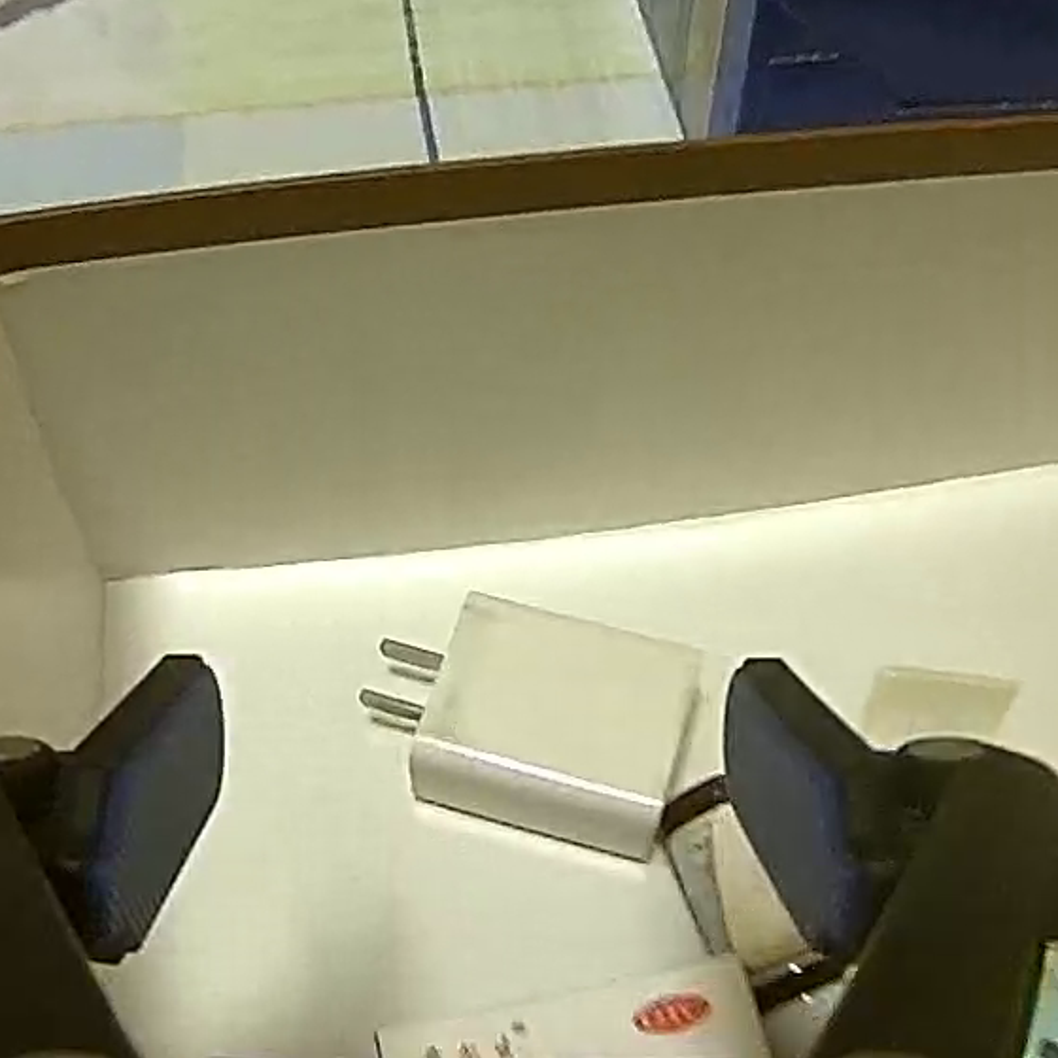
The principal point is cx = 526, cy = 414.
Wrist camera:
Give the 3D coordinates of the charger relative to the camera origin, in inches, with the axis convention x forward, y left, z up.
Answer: (10.6, -0.5, -2.9)
